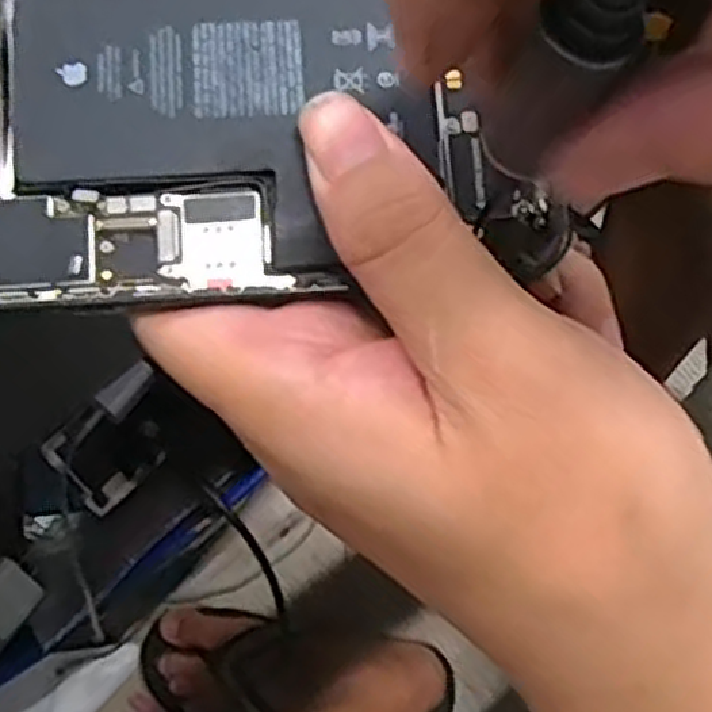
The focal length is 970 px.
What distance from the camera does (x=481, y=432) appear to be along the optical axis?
17.1 cm

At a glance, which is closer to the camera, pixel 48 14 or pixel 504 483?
pixel 504 483

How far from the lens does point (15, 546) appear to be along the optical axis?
2.228 feet

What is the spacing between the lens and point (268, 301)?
19.6 centimetres

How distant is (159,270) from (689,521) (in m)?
0.111

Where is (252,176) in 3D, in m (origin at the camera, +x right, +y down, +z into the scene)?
(-0.021, -0.037, 0.200)

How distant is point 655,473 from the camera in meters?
0.172

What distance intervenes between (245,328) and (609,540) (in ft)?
0.257

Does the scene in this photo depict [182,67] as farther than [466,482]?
Yes

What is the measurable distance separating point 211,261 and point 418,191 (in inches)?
1.77

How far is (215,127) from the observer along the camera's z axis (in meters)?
0.201

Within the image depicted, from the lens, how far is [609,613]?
0.569ft

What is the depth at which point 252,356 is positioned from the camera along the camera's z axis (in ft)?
0.613

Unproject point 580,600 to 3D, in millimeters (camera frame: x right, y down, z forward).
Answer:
(39, 42, 173)

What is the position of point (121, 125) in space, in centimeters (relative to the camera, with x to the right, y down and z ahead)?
(-4.9, -4.8, 20.0)

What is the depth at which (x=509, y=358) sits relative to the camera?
0.170 metres

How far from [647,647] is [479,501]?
0.040 meters

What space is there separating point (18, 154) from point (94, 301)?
35 mm

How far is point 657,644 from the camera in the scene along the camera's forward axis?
17.5 cm

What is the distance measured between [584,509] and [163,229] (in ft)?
0.322

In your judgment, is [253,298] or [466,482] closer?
[466,482]
